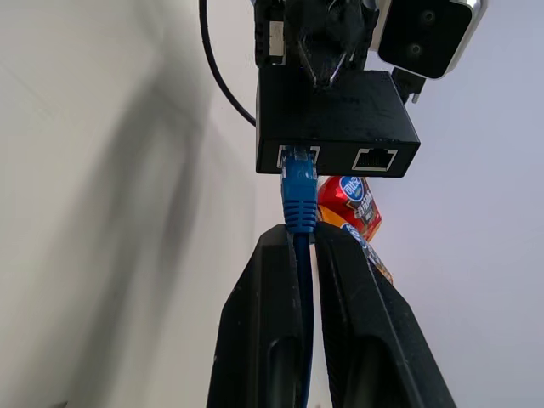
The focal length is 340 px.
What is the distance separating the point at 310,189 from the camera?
0.098 m

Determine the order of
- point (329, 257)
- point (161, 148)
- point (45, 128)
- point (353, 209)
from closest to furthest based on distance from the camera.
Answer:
1. point (329, 257)
2. point (45, 128)
3. point (161, 148)
4. point (353, 209)

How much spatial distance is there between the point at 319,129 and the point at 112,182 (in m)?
0.123

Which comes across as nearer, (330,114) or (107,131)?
(330,114)

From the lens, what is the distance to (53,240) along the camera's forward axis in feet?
0.468

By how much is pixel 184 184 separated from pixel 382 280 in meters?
0.195

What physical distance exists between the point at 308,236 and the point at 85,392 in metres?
0.114

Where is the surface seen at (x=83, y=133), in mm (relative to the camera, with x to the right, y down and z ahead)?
(-97, -37, 176)

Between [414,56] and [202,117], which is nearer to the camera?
[414,56]

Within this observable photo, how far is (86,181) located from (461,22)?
0.194 metres

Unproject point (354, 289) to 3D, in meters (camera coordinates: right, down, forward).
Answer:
(0.017, 0.017, 0.065)

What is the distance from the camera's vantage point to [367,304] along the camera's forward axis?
0.063 m

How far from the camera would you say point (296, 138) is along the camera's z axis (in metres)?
0.113

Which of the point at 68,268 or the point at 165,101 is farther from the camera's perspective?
the point at 165,101

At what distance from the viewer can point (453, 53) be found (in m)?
0.161

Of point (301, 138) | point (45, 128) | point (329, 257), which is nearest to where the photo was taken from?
point (329, 257)

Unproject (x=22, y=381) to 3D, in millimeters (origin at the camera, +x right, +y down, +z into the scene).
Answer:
(-85, 62, 115)

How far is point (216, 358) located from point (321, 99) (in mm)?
95

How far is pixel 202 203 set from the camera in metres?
0.260

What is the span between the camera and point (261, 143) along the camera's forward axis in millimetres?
114

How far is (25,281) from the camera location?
12.7cm

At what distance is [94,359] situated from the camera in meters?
0.140

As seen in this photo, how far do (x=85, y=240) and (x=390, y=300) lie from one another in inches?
5.56
